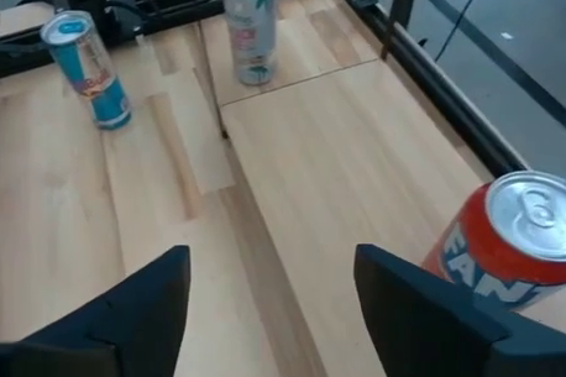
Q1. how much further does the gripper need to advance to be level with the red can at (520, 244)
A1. 8.3 cm

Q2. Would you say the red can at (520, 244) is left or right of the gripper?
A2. right

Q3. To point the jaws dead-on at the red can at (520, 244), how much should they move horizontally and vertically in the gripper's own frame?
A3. 13.1 cm to the right and 4.0 cm down

